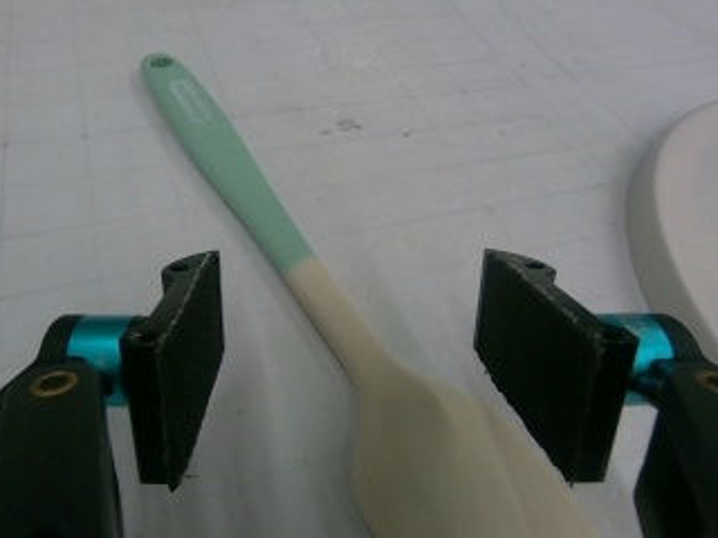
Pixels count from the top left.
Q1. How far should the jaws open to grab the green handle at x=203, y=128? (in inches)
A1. 0.6

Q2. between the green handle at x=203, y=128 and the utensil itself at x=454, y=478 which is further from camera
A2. green handle

